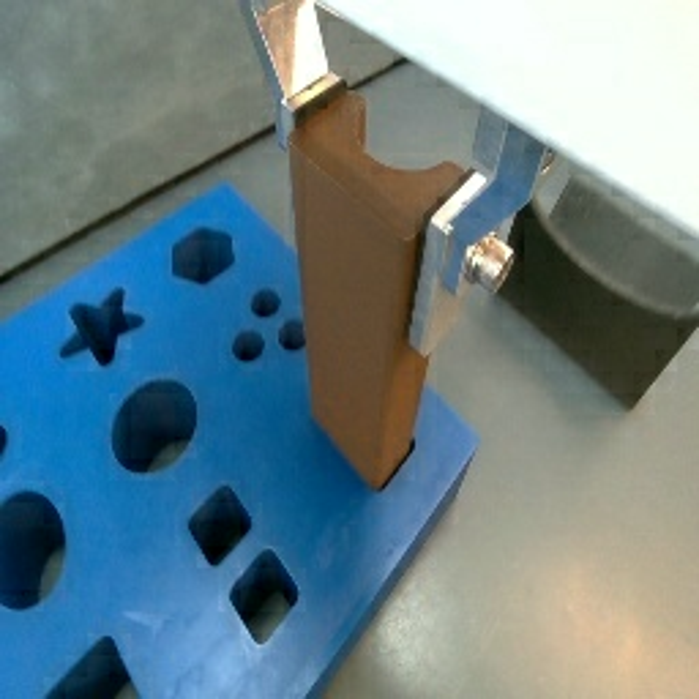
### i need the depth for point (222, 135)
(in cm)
40.8 cm.

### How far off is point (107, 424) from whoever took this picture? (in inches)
8.4 in.

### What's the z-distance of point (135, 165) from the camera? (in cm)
36.8 cm.

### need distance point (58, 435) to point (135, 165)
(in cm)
22.3 cm.

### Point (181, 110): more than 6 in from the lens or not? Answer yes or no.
Yes.

